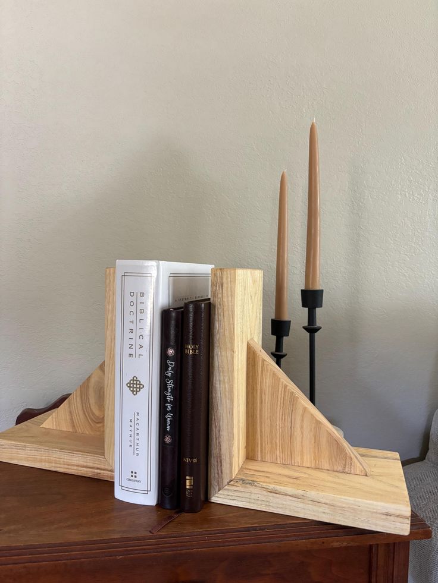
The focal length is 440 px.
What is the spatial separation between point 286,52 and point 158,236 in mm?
455

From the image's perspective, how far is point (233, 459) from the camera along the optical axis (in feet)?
1.67

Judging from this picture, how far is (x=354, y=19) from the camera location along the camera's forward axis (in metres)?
0.87

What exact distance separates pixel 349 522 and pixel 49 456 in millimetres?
390

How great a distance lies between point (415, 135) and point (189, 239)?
19.7 inches

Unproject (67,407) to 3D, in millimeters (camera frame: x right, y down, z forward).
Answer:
(-231, 177, 668)

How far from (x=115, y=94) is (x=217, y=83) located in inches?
8.3

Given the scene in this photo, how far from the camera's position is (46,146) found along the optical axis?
2.96 feet

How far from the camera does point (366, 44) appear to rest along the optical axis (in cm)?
87

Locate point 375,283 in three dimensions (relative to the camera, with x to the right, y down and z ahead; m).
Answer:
(0.32, -0.02, 0.90)

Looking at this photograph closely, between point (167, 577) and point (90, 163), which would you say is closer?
point (167, 577)

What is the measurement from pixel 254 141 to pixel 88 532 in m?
0.74

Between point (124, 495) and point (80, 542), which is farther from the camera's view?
point (124, 495)

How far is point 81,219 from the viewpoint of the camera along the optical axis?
0.91 m

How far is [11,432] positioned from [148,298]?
13.4 inches

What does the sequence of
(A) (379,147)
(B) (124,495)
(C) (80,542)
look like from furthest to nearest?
(A) (379,147)
(B) (124,495)
(C) (80,542)

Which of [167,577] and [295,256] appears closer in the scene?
[167,577]

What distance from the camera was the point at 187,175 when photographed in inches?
35.7

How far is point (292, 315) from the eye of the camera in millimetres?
900

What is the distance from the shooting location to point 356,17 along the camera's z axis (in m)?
0.87

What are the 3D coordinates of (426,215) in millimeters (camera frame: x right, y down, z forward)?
(420, -154, 884)

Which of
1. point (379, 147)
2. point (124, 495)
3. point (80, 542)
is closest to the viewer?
point (80, 542)

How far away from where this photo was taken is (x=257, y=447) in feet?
1.83
